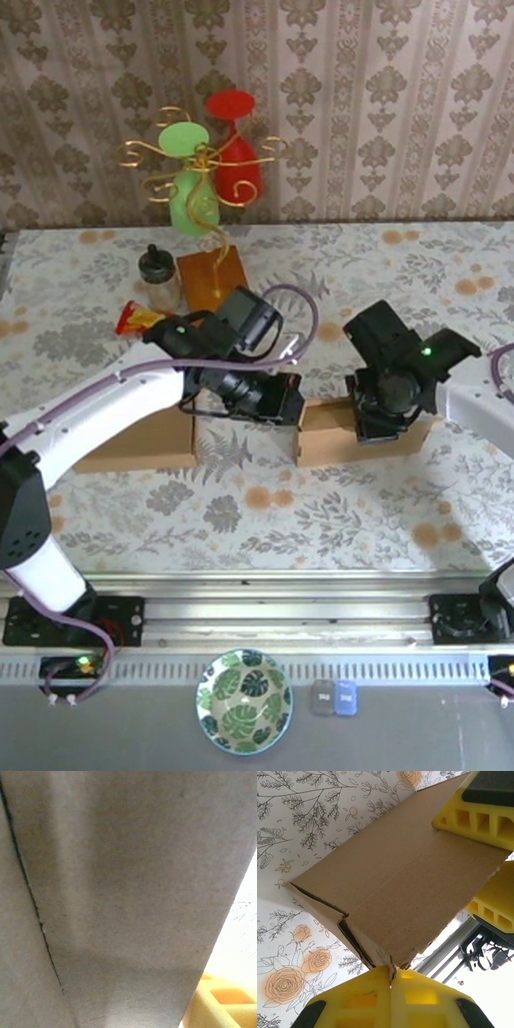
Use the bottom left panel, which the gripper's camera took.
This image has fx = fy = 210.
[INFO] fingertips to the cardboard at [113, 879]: 2.5 inches
